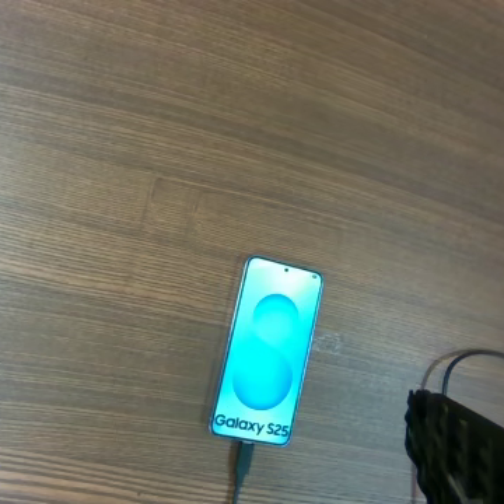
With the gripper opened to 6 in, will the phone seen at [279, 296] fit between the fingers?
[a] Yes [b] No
[a]
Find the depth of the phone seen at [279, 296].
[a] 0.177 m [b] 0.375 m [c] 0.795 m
[b]
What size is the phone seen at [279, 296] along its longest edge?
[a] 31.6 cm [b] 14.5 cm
[b]
